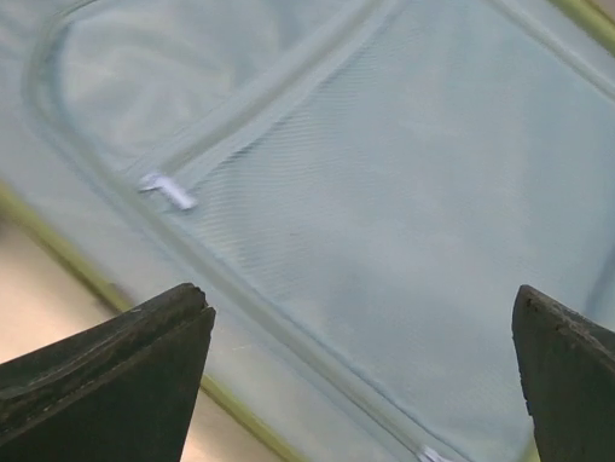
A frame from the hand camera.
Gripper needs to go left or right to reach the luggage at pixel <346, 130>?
left
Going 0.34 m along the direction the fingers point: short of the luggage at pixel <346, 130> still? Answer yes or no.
No.
